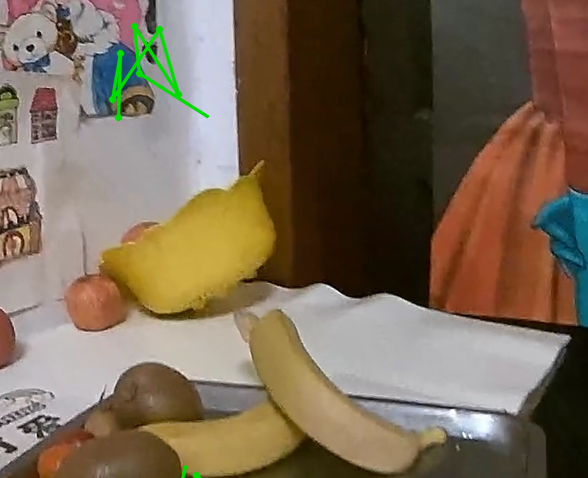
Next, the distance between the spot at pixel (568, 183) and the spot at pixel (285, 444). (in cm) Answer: approx. 73.4 cm
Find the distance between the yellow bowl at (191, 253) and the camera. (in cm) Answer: approx. 64.4 cm
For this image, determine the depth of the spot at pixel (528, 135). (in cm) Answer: approx. 93.6 cm
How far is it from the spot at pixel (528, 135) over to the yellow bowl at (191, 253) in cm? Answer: approx. 57.1 cm
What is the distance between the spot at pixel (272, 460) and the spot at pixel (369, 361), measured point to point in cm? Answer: approx. 21.2 cm
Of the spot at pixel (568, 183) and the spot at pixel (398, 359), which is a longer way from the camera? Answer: the spot at pixel (568, 183)
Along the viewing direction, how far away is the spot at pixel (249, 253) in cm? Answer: approx. 67.5 cm
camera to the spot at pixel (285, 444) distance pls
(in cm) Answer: approx. 37.0 cm
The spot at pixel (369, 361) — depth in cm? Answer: approx. 56.2 cm
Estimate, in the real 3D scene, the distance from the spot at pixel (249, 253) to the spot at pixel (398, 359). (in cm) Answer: approx. 20.2 cm
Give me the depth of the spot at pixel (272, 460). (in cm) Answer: approx. 36.6 cm
